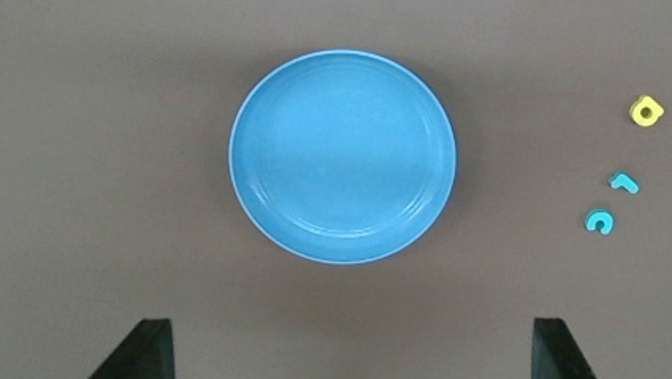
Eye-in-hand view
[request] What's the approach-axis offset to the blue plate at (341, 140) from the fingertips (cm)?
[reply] 39.2 cm
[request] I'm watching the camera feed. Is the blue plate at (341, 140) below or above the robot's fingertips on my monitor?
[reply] above
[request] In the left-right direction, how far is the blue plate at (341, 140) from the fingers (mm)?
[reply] 37 mm left
